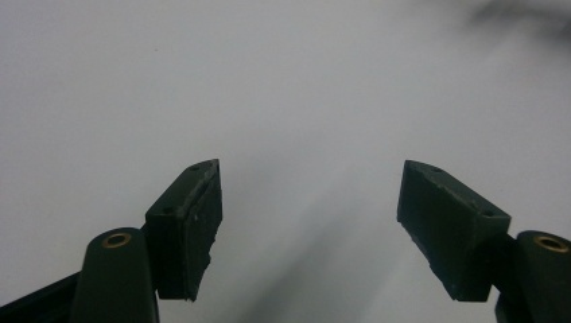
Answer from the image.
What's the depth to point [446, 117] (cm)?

approximately 21.3 centimetres

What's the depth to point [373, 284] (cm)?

approximately 14.2 centimetres

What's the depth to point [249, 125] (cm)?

approximately 19.3 centimetres

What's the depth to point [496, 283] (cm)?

approximately 6.9 centimetres

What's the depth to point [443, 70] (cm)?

approximately 24.5 centimetres

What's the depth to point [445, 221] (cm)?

approximately 7.8 centimetres

